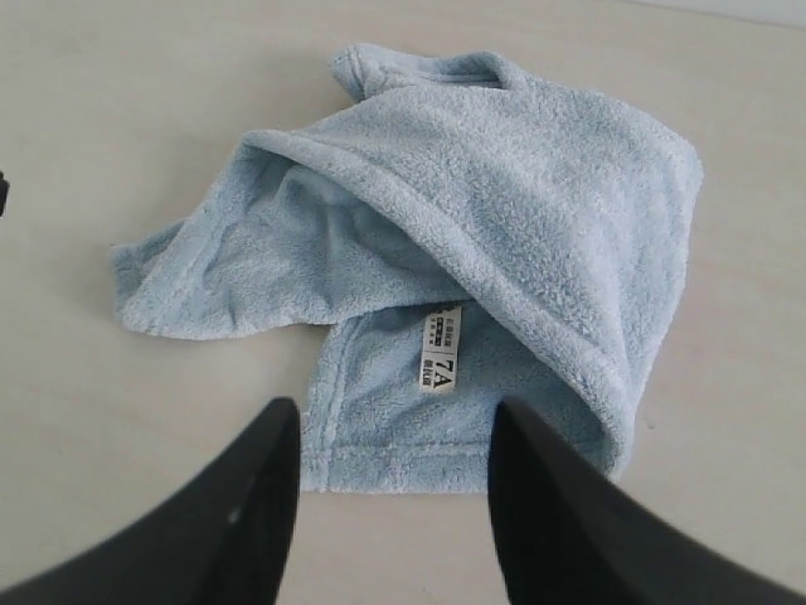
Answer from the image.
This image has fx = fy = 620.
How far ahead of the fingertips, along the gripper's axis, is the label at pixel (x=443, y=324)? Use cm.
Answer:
22.9
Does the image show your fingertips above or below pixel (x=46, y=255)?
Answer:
below
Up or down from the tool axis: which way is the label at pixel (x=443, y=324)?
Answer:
down
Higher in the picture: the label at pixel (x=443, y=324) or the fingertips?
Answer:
the label at pixel (x=443, y=324)
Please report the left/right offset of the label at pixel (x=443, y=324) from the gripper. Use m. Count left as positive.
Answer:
-0.028
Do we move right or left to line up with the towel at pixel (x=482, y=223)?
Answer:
right
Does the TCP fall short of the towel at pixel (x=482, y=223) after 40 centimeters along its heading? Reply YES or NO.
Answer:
NO
